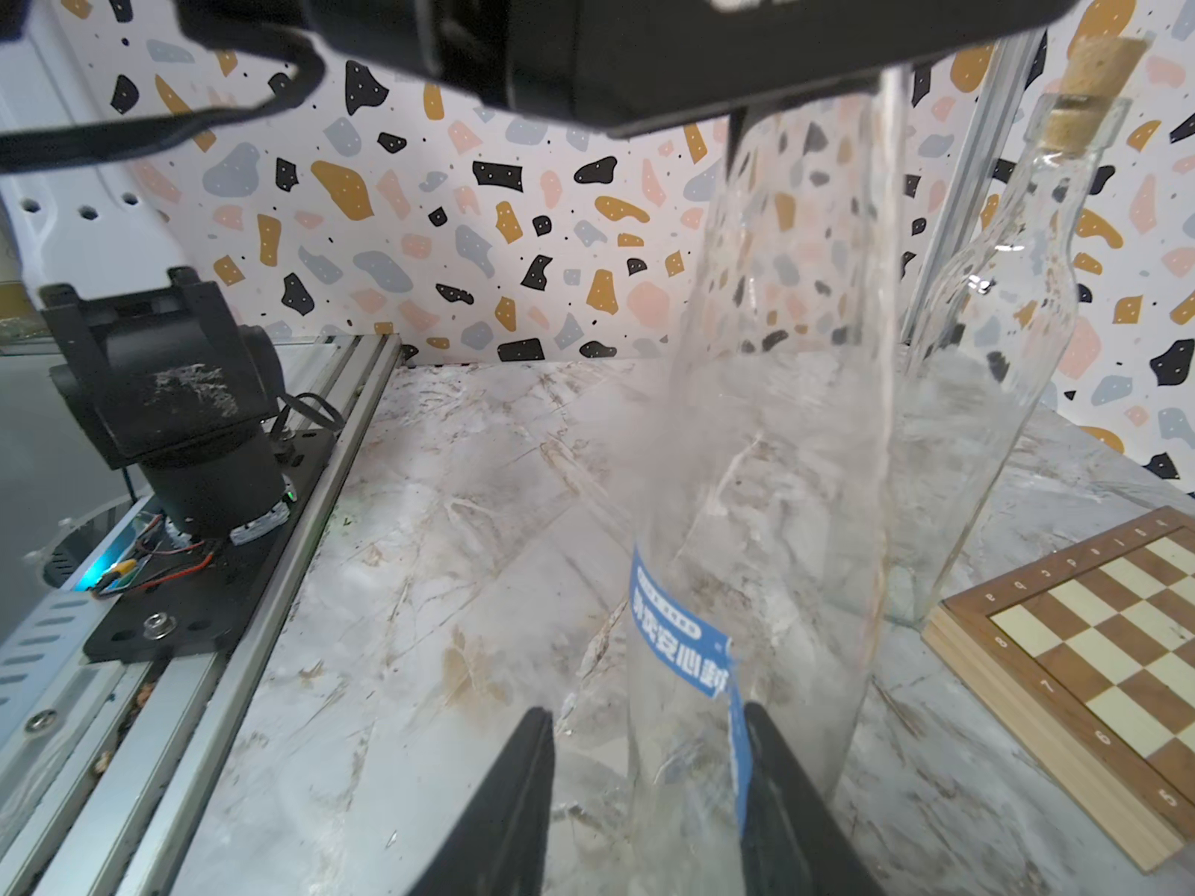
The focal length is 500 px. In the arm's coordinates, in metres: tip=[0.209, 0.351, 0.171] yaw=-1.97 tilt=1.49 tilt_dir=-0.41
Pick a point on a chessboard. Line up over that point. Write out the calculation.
Chessboard: pixel (1150, 659)
Going straight down, the gripper lands: below the picture
Offset right in the picture ~ 0.275 m
Offset up in the picture ~ 0.118 m
Picture right, in the arm's axes = (cos(yaw), sin(yaw)) = (cos(-1.97), sin(-1.97)) = (-0.389, -0.921)
Picture up, in the arm's axes = (-sin(yaw), cos(yaw)) = (0.921, -0.389)
Move = offset right * picture right + offset up * picture up = 0.275 * (-0.389, -0.921) + 0.118 * (0.921, -0.389) = (0.002, -0.299) m
Goal = tip + move = (0.209, 0.351) + (0.002, -0.299) = (0.211, 0.052) m
Length of the move = sqrt(0.002**2 + (-0.299)**2) = 0.299 m
Lined up before the move (within 0.02 m)? 0.299 >= 0.02, so no
